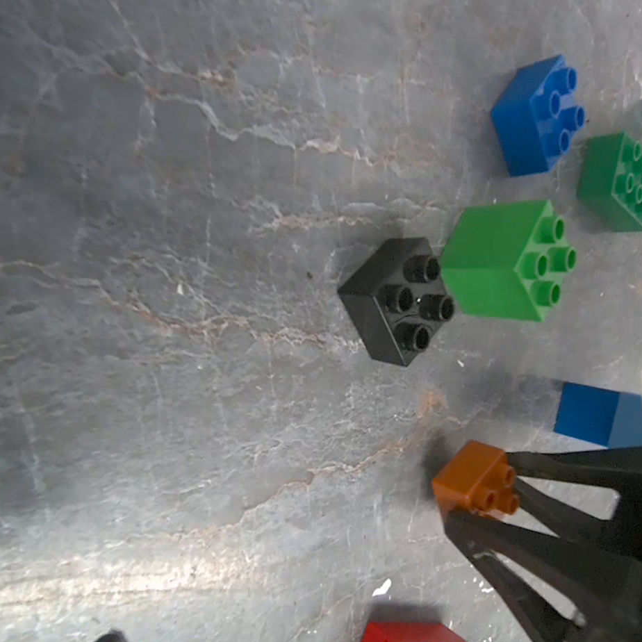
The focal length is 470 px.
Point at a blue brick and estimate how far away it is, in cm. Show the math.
Position in the image: (537, 114)
Edges: (495, 131), (578, 105)
Apparent size = sqrt((578 - 495)**2 + (131 - 105)**2) = 87 px
Actual size ~ 3.8 cm
Distance from the camera = focal length * actual size / apparent size = 470 * 3.8 / 87 = 20.5 cm
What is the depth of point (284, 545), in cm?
17.2
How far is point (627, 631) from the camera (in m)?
0.146
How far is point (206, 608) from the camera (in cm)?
15.6
